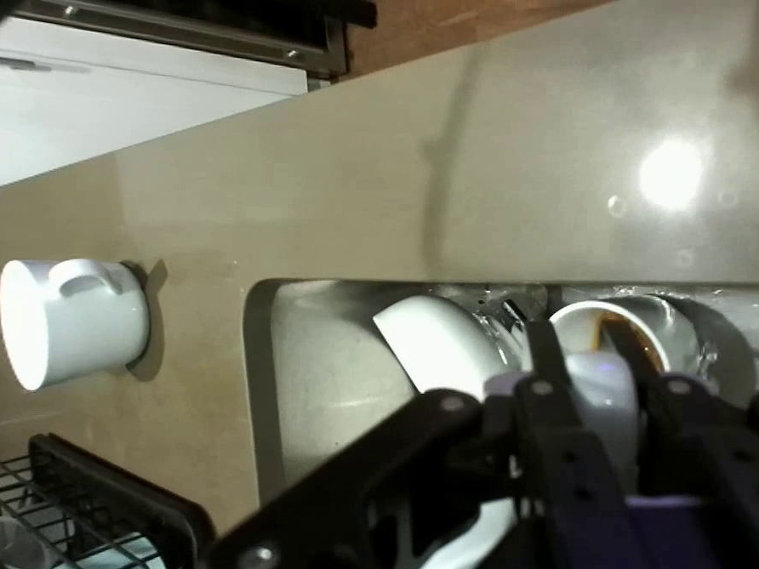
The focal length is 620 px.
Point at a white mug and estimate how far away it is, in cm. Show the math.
Pixel: (73, 303)
Endpoints: (1, 331), (142, 290)
Size in pixels = √((142 - 1)² + (331 - 290)²) = 147 px
Physical size ≈ 10.1 cm
Depth = focal length × physical size / size in pixels = 620 × 10.1 / 147 = 42.6 cm
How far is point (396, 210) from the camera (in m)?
0.285
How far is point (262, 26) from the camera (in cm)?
146.0
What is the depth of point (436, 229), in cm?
27.0
